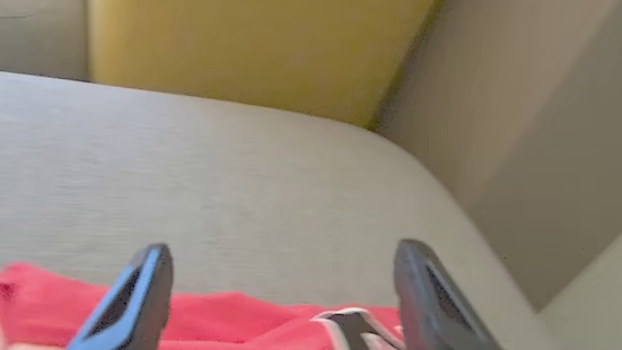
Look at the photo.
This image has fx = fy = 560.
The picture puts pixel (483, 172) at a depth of 21.3 inches.
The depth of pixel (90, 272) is 10.6 inches.
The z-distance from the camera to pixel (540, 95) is 19.3 inches.
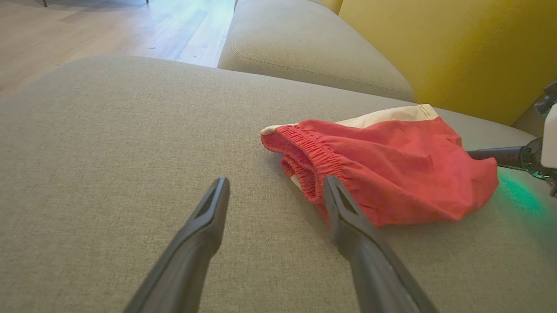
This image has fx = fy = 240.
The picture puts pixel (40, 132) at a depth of 8.5 inches.
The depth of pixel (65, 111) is 9.6 inches.
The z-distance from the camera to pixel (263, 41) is 25.2 inches.
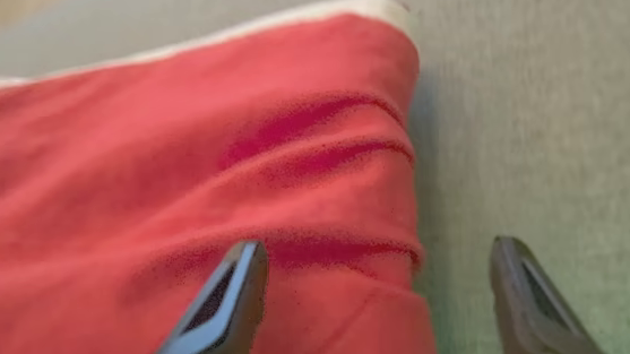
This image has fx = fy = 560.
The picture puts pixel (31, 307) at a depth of 4.7 inches.
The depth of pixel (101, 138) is 5.8 inches.
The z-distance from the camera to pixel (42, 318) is 4.6 inches.
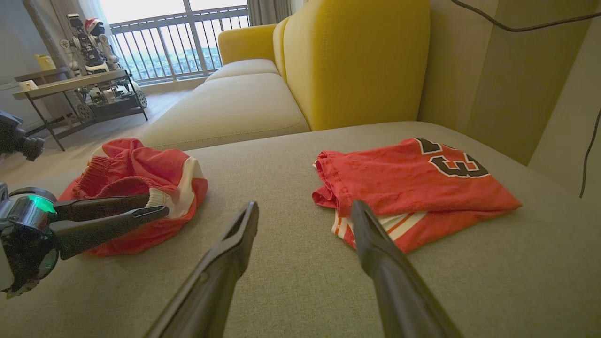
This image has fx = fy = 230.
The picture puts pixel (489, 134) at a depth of 22.3 inches.
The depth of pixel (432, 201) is 9.9 inches.
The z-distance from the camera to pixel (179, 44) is 134.6 inches.
